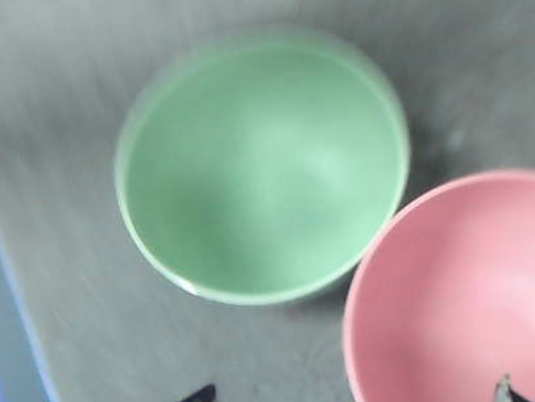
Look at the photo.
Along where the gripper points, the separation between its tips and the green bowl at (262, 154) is 25.1 cm.
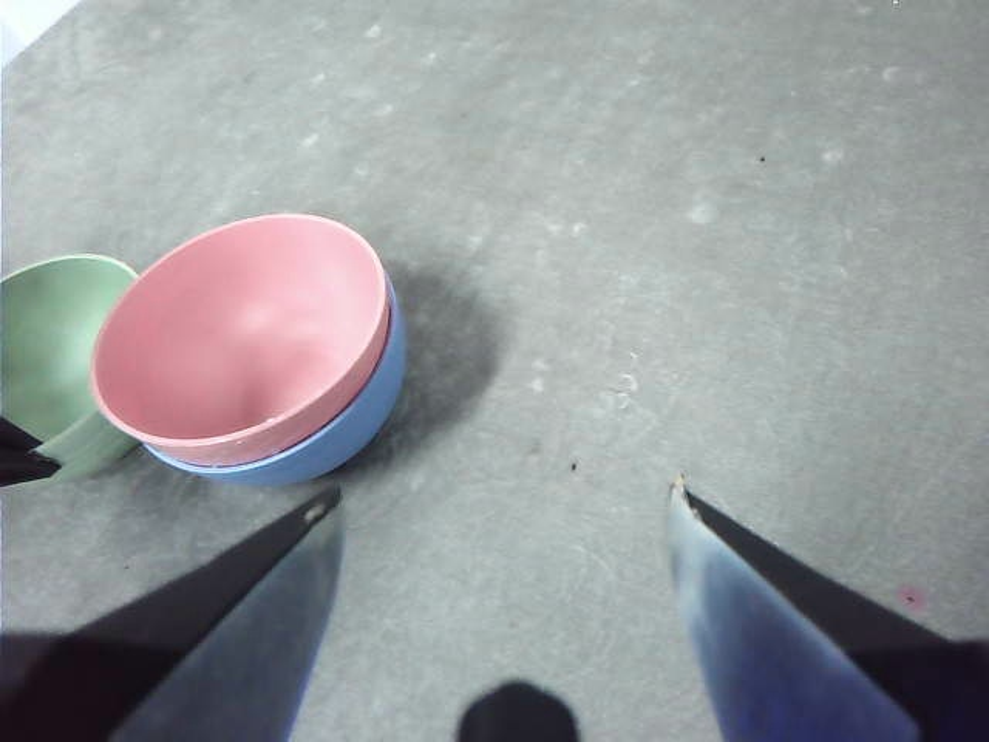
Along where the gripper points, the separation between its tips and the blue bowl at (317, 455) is 17.7 cm.
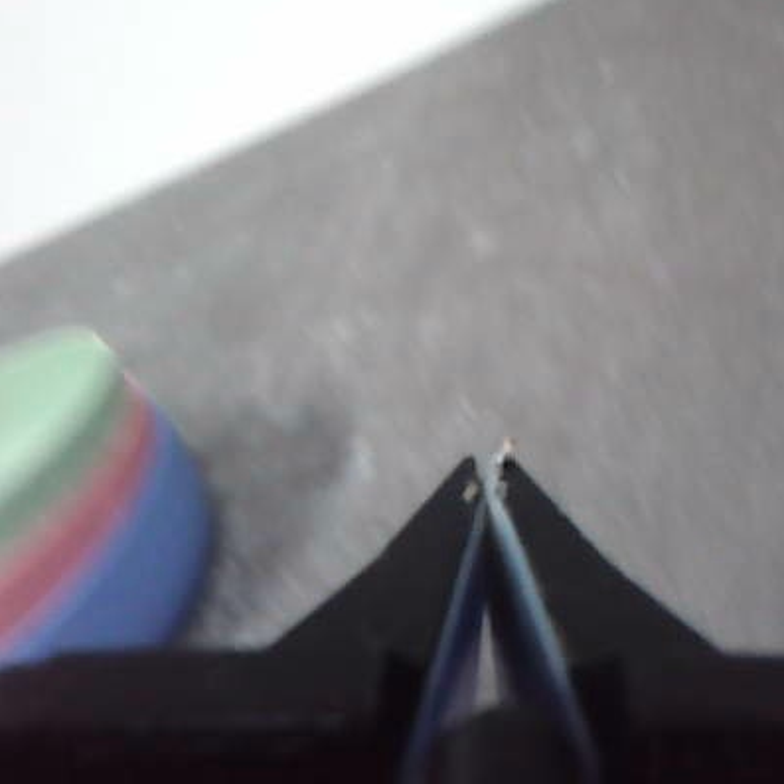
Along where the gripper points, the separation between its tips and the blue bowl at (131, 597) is 15.3 cm.
